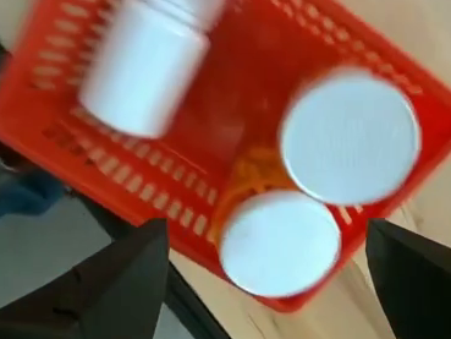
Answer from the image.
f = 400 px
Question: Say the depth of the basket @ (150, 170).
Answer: approximately 19.0cm

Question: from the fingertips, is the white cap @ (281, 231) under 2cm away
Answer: no

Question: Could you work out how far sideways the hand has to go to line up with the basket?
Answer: left by 5.1cm

